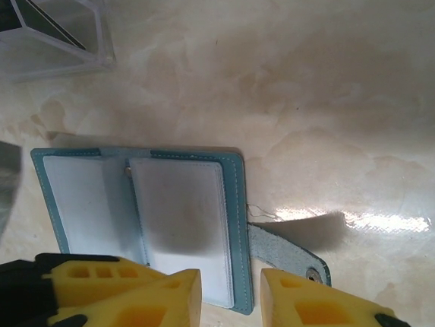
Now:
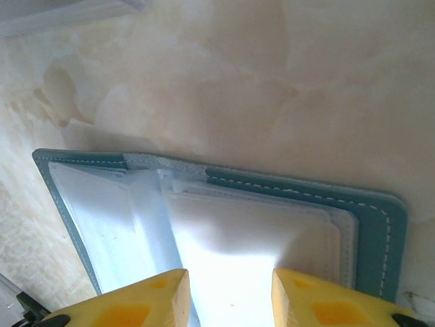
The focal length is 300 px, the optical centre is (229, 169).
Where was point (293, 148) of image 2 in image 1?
[186, 135]
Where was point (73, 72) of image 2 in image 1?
[64, 103]
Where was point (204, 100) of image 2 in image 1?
[143, 114]
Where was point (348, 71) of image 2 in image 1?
[202, 97]
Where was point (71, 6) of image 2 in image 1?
[69, 66]
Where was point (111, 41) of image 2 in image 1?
[92, 84]
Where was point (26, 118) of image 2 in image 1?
[20, 137]
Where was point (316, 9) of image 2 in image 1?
[188, 72]
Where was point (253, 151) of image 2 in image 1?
[169, 139]
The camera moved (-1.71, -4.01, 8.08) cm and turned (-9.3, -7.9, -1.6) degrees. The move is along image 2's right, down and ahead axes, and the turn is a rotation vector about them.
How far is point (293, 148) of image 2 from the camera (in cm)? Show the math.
Same point in image 1: (186, 135)
Lens distortion: small
Corrected for the turn = (186, 135) rotated by (9.3, 7.9, 1.6) degrees = (229, 84)
Shift in x = 229 - 293 = -64 px
Pixels from centre = 229 - 229 = 0 px
Depth = (focal length * move right - pixels from centre * move ahead) / shift = (300 * (-1.71) - 0 * 8.08) / (-64) = (-513 - 0) / (-64) = -513 / (-64) = 8.0 cm
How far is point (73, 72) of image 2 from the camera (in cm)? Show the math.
Same point in image 1: (64, 103)
Lens distortion: small
Corrected for the turn = (64, 103) rotated by (9.3, 7.9, 1.6) degrees = (110, 52)
Shift in x = 110 - 73 = 37 px
Pixels from centre = 110 - 229 = -119 px
Depth = (focal length * move right - pixels from centre * move ahead) / shift = (300 * (-1.71) - (-119) * 8.08) / 37 = (-513 - (-961.52)) / 37 = 448.52 / 37 = 12.1 cm
